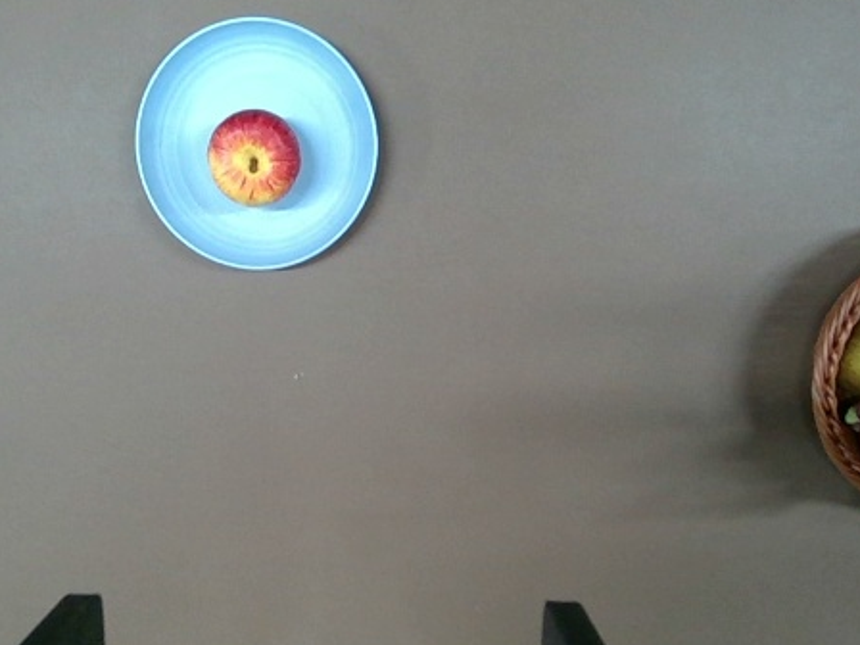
Q1. If the length of the blue plate at [252, 62] is found by multiplying the length of the apple at [256, 148] by some factor, would a factor bigger than 1 be wrong?
A1. no

Q2. Which side should I shove the apple at [256, 148] from, right or left, so it slides out of the frame across the more distant side edge?
A2. left

Q3. Which would need the smaller protective sleeve, the apple at [256, 148] or the blue plate at [252, 62]?
A3. the apple

